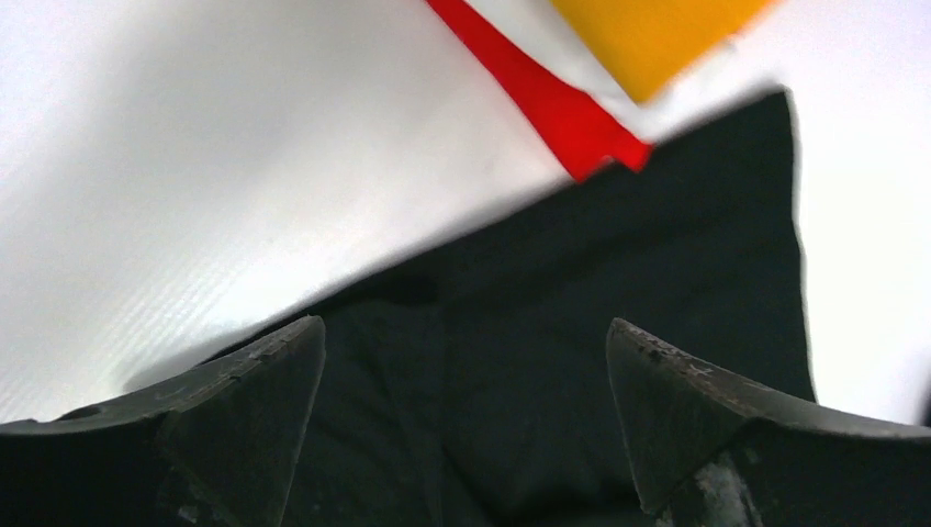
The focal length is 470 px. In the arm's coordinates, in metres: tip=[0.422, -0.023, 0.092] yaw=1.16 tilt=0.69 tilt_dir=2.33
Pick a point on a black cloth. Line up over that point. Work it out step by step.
Black cloth: at (463, 433)
Where the gripper would land: (412, 270)
Gap right in the picture: about 0.026 m
Gap up in the picture: about -0.091 m
Picture right, in the arm's axes = (cos(yaw), sin(yaw)) = (cos(1.16), sin(1.16)) = (0.399, 0.917)
Picture up, in the arm's axes = (-sin(yaw), cos(yaw)) = (-0.917, 0.399)
Move = gap right * picture right + gap up * picture up = 0.026 * (0.399, 0.917) + (-0.091) * (-0.917, 0.399) = (0.094, -0.012) m
Goal = tip + move = (0.422, -0.023) + (0.094, -0.012) = (0.516, -0.035) m
Distance to move = sqrt(0.094^2 + (-0.012)^2) = 0.095 m
Lined up to begin with (within 0.02 m)? 0.095 >= 0.02, so no
